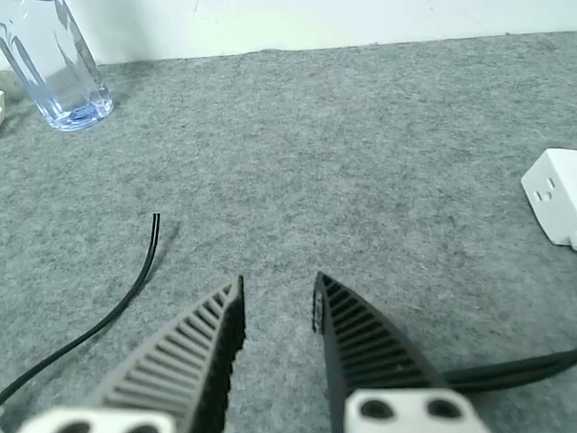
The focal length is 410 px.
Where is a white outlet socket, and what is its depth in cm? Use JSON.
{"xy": [552, 193], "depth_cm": 22.3}
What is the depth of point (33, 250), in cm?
26.9
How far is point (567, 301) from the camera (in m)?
0.203
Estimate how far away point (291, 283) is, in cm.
22.8
